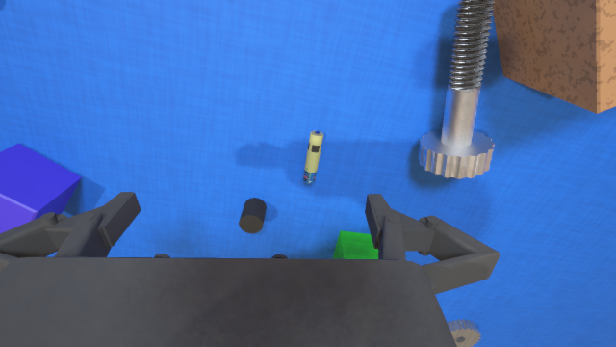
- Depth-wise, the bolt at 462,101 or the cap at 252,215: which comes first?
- The bolt, by the look of it.
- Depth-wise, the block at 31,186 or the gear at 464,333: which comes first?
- The block, by the look of it.
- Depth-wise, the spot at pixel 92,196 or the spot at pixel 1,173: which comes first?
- The spot at pixel 1,173, by the look of it.
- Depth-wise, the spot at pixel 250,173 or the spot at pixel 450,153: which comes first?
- The spot at pixel 450,153, by the look of it.
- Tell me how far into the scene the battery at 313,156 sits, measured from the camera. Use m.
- The battery at 313,156 sits about 0.231 metres away.
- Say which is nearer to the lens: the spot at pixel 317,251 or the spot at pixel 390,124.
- Closer: the spot at pixel 390,124
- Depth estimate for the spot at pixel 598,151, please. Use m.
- The camera is 0.240 metres from the spot at pixel 598,151.
